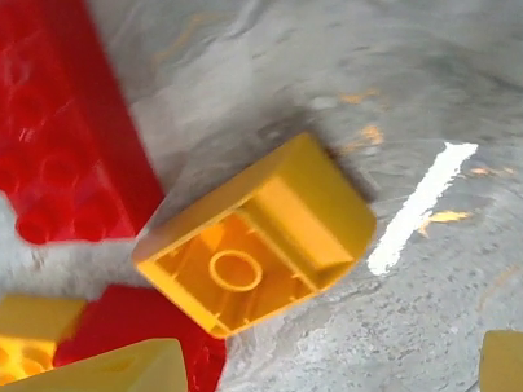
Prompt: To bring the red lego @ (16, 54) into the middle of the view after focusing on the orange lego @ (268, 239), should I tell the operator to pan right or left?
Response: Left.

Prompt: Were the red lego @ (16, 54) moved across to the gripper's other side, would it appear right of the gripper in the image?
Response: Yes.

Prompt: A scan reads the image's pixels row by row starting from the bottom. Which does it reach first, the red lego @ (16, 54) or the orange lego @ (268, 239)?
Response: The orange lego.

